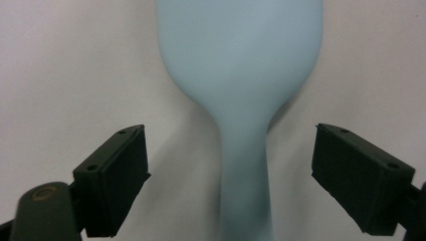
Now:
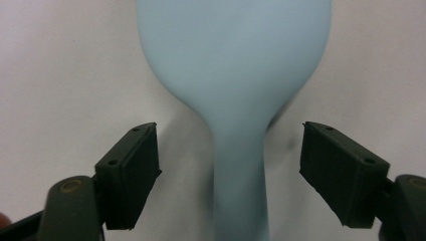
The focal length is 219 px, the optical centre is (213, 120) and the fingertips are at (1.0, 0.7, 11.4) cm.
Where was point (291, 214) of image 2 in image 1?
[296, 211]
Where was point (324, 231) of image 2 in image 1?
[329, 229]
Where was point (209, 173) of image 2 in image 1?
[217, 174]
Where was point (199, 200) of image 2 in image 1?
[206, 200]
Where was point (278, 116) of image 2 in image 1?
[280, 117]
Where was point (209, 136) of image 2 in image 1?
[216, 136]
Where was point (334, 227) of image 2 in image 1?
[343, 227]
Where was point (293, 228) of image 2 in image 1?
[298, 225]
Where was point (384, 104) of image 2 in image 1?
[379, 108]
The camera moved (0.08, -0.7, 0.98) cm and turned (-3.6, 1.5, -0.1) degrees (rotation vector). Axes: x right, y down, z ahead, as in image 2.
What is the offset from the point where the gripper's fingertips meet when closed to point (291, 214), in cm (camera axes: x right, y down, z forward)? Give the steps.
In image 1: (296, 211)
Lens distortion: small
Corrected for the turn = (296, 211) rotated by (3.6, -1.5, 0.1) degrees = (288, 195)
Parallax in y = 195 − 214 = -19 px
Pixels from centre = 195 − 120 = 75 px
Depth = (focal length × move down − pixels from centre × move ahead) ÷ parallax = (219 × (-0.7) − 75 × 0.98) ÷ (-19) = (-153.3 − 73.5) ÷ (-19) = -226.8 ÷ (-19) = 11.9 cm
Right of the camera = (x − centre x) × depth ÷ focal length = (291 − 213) × 11.9 ÷ 219 = 4.2 cm
Down from the camera = (y − centre y) × depth ÷ focal length = (214 − 120) × 11.9 ÷ 219 = 5.1 cm
Offset = (right, down, depth) − fingertips = (4.2, 5.1, 11.9) − (1.0, 0.7, 11.4) = (3.2, 4.4, 0.5) cm
Would closing now pinch that exact spot? no
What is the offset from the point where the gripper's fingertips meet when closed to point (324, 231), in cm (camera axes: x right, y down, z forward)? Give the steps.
In image 1: (329, 229)
Lens distortion: small
Corrected for the turn = (329, 229) rotated by (3.6, -1.5, 0.1) degrees = (318, 211)
Parallax in y = 211 − 231 = -20 px
Pixels from centre = 211 − 120 = 91 px
Depth = (focal length × move down − pixels from centre × move ahead) ÷ parallax = (219 × (-0.7) − 91 × 0.98) ÷ (-20) = (-153.3 − 89.18) ÷ (-20) = -242.48 ÷ (-20) = 12.1 cm
Right of the camera = (x − centre x) × depth ÷ focal length = (324 − 213) × 12.1 ÷ 219 = 6.1 cm
Down from the camera = (y − centre y) × depth ÷ focal length = (231 − 120) × 12.1 ÷ 219 = 6.1 cm
Offset = (right, down, depth) − fingertips = (6.1, 6.1, 12.1) − (1.0, 0.7, 11.4) = (5.1, 5.4, 0.7) cm
Would closing now pinch that exact spot? no
